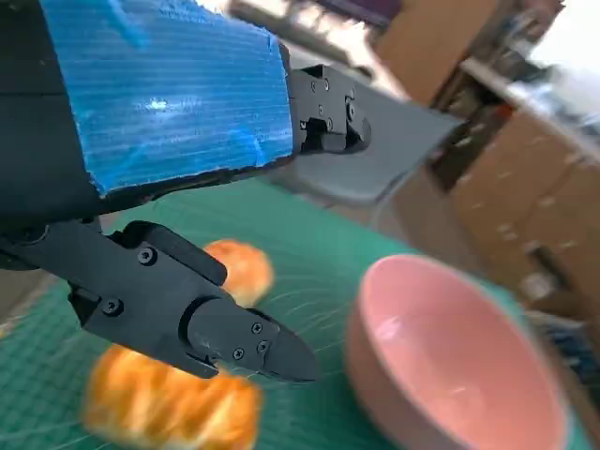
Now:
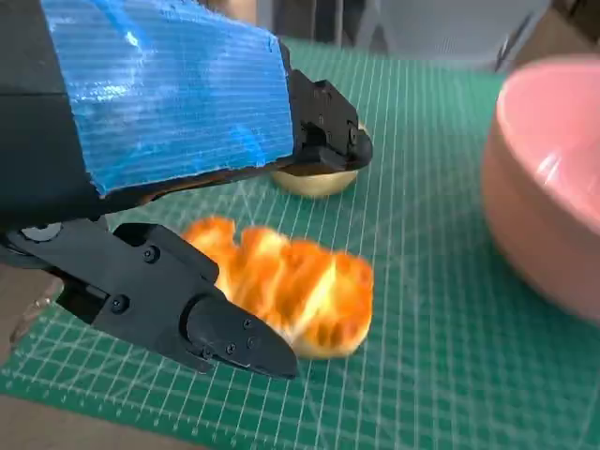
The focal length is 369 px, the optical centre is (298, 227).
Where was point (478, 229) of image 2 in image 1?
[340, 362]
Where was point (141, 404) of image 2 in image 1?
out of view
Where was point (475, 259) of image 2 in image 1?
[335, 387]
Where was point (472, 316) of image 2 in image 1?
[325, 435]
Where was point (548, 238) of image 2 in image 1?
[379, 388]
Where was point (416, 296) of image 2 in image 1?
[288, 415]
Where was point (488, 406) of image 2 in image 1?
out of view
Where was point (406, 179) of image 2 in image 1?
[296, 311]
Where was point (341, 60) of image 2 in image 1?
[263, 194]
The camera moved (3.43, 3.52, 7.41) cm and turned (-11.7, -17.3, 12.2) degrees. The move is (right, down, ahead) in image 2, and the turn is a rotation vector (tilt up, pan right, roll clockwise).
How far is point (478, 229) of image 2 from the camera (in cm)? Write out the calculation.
In image 1: (340, 362)
Lens distortion: small
With the camera's turn undone = (340, 362) rotated by (11.7, 17.3, -12.2) degrees = (477, 266)
Parallax in y = 266 - 229 = 37 px
Pixels from centre = 266 - 227 = 39 px
Depth = (focal length * move down - pixels from centre * move ahead) / parallax = (369 * 3.52 - 39 * 7.41) / 37 = (1298.88 - 288.99) / 37 = 1009.89 / 37 = 27.3 cm
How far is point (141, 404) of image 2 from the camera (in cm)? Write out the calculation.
In image 1: out of view, so can't triangulate
Estimated depth ≈ 17.7 cm
